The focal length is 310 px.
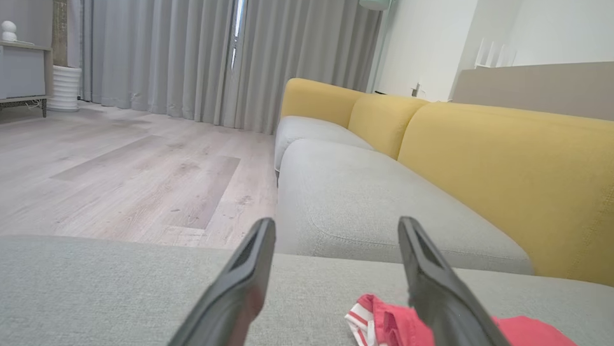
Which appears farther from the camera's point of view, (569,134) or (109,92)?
(109,92)

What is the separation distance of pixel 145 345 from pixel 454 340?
0.798ft

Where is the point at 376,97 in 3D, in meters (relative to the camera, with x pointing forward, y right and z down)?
(2.291, 0.513, -0.551)

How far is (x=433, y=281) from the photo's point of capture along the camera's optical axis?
0.239ft

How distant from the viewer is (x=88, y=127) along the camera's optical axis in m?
2.382

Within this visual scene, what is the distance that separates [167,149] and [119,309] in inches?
84.21

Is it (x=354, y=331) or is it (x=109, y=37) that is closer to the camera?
(x=354, y=331)

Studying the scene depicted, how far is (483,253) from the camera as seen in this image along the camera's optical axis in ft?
2.041

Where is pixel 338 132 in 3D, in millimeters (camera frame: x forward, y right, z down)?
(2092, 211, -265)

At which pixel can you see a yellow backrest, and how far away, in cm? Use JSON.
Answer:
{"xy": [550, 189], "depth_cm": 70.3}

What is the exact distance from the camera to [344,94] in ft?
9.075

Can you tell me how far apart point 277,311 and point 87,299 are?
0.163m

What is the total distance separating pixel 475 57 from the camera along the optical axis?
178.2 centimetres

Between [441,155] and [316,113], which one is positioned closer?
[441,155]

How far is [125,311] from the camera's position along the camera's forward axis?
0.260 m

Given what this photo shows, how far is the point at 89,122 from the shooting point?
2587mm

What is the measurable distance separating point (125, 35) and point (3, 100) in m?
1.627

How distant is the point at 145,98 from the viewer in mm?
3482
